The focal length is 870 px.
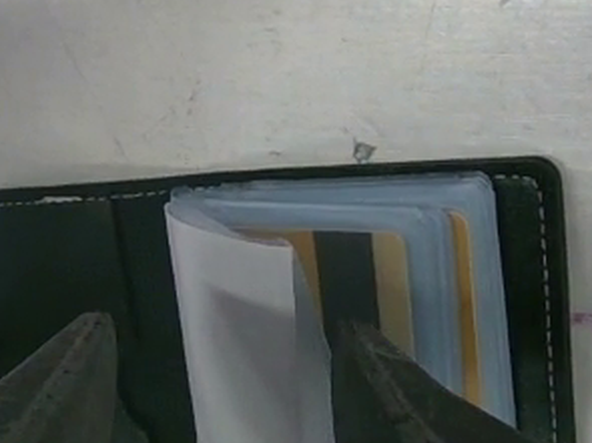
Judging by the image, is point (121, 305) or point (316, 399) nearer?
point (316, 399)

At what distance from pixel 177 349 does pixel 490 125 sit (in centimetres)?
8.9

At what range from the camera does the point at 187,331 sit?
0.182 meters

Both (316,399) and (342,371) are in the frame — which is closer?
(342,371)

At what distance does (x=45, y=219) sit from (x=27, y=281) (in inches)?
0.76

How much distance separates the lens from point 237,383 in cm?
17.3

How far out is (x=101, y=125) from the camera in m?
0.211

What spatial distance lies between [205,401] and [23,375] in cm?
7.7

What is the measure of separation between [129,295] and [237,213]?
4.4 cm

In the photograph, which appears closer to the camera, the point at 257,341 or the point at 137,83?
the point at 257,341

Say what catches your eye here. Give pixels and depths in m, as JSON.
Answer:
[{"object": "small black folding wallet", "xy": [37, 249], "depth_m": 0.212}]

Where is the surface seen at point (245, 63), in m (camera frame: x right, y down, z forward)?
(-0.011, -0.034, 0.189)

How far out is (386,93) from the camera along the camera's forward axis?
17.7 centimetres

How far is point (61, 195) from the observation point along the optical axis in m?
0.206

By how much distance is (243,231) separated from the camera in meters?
0.178

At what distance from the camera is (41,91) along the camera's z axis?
21.6 centimetres

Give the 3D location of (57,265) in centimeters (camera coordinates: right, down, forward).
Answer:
(-5.9, 1.1, 21.2)

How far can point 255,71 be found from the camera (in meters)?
0.188
